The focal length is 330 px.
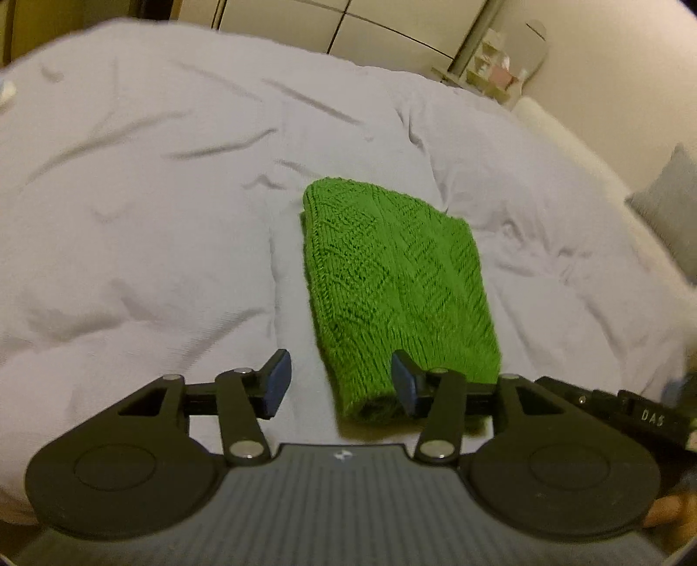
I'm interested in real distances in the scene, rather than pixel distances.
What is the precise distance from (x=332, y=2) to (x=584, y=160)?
1.790 meters

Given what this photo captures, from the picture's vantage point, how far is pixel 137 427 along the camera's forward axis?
60 millimetres

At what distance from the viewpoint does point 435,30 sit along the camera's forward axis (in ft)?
5.796

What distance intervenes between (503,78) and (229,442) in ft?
7.676

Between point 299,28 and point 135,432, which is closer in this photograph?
point 135,432

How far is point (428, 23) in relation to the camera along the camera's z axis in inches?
67.55

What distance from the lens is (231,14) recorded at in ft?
4.730

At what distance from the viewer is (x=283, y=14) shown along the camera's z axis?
153.2cm

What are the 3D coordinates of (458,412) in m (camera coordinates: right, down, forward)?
(0.028, 0.033, 0.075)

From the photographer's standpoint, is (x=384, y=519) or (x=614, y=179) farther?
(x=614, y=179)

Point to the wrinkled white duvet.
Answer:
(144, 209)

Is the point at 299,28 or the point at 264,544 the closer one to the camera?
the point at 264,544

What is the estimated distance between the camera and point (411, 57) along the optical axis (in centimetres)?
194.2

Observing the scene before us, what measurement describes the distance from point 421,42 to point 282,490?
8.467ft

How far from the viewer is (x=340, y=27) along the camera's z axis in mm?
1687

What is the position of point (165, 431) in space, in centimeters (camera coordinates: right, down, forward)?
(-4.2, 3.5, 6.2)

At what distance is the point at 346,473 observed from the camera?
56 millimetres

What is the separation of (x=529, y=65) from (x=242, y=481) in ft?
7.439
